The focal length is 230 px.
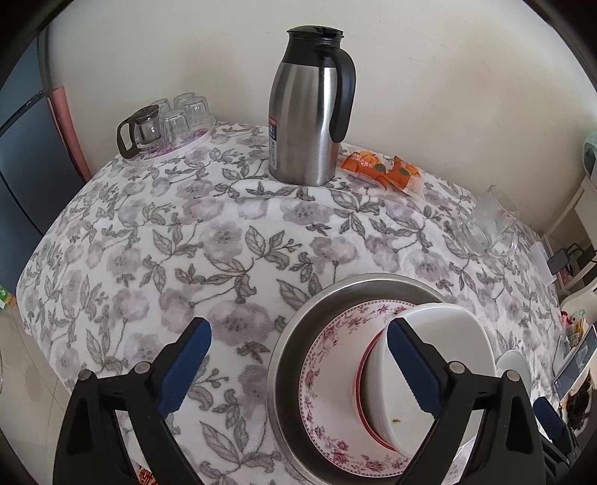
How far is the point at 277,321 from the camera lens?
25.5 cm

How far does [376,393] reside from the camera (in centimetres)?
11.0

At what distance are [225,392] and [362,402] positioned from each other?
0.152 meters

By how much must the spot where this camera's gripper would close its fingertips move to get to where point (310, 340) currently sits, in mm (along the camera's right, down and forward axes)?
(11, 39, 61)

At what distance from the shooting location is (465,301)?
0.909 feet

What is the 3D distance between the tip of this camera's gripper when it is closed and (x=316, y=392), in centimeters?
10.2

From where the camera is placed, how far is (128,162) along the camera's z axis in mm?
421

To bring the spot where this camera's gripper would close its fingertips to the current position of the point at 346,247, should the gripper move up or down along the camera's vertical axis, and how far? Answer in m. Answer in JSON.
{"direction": "up", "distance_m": 0.048}

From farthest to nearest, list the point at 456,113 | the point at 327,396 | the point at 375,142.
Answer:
the point at 375,142, the point at 456,113, the point at 327,396

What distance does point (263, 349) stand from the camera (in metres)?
0.235

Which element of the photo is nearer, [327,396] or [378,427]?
[378,427]

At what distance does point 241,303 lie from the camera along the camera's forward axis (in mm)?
264

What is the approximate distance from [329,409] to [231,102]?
68.1 centimetres

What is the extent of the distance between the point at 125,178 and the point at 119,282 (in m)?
0.288

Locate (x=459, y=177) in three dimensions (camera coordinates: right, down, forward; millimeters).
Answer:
(422, -208, 462)

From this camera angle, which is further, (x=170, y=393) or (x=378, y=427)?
(x=378, y=427)

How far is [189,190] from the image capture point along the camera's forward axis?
371 mm

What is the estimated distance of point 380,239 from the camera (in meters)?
0.331

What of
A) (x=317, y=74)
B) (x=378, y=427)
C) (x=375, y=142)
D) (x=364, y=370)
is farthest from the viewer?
(x=375, y=142)

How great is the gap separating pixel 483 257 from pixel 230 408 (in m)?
0.467

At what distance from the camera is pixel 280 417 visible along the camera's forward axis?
147mm

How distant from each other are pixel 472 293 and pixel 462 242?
4.15 inches

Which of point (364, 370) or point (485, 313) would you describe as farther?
point (485, 313)

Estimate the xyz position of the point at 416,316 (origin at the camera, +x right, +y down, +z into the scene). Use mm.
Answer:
(81, 41, 138)

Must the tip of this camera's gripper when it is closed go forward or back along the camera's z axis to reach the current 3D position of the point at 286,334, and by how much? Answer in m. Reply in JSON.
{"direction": "forward", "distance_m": 0.059}

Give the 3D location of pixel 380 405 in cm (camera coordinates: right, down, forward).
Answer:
(4.7, 8.4, 10.4)

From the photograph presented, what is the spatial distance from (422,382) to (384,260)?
0.254m
